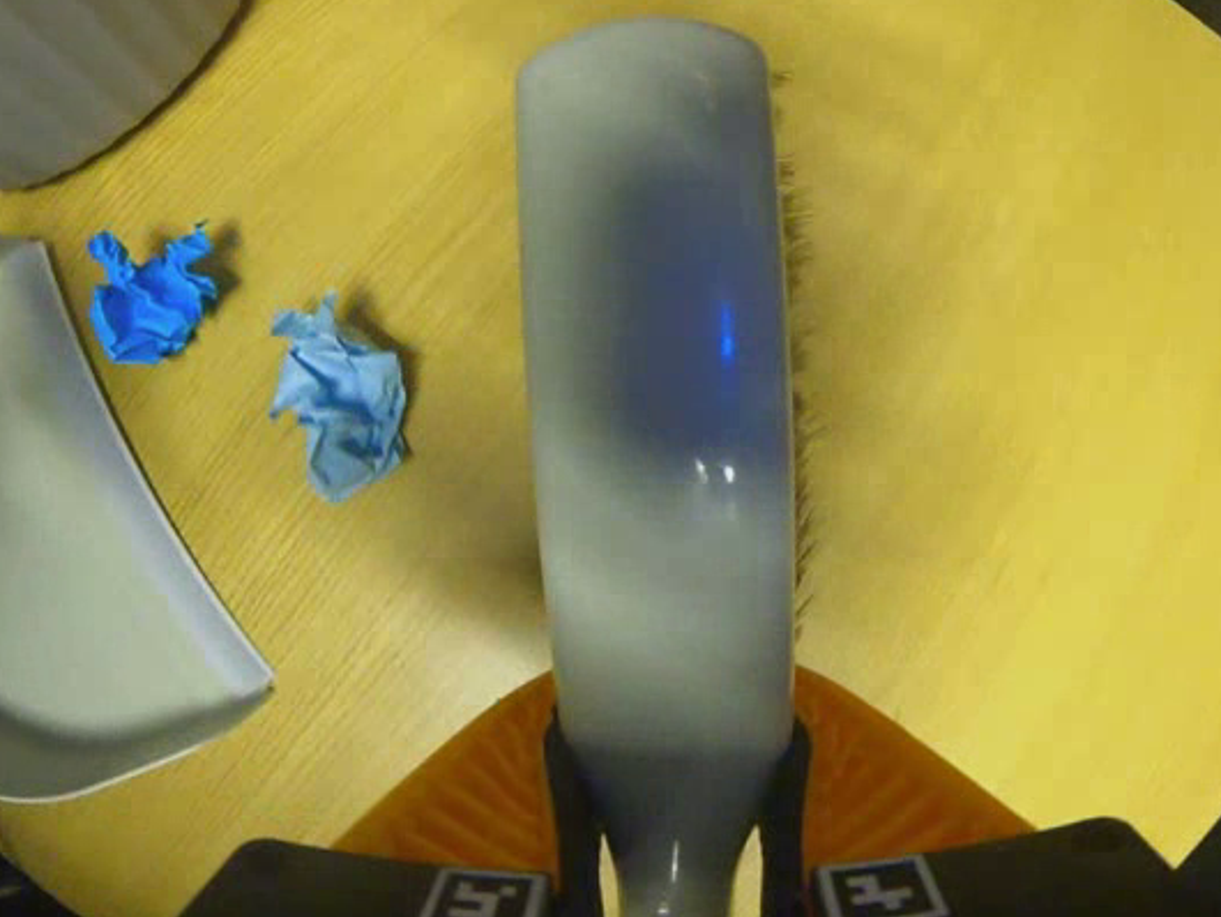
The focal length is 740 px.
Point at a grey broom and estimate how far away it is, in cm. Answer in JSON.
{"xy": [660, 379], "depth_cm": 9.7}
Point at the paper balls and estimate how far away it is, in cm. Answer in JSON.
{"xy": [150, 298], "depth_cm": 19.8}
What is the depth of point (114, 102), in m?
0.197
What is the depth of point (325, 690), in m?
0.200
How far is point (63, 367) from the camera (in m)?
0.206
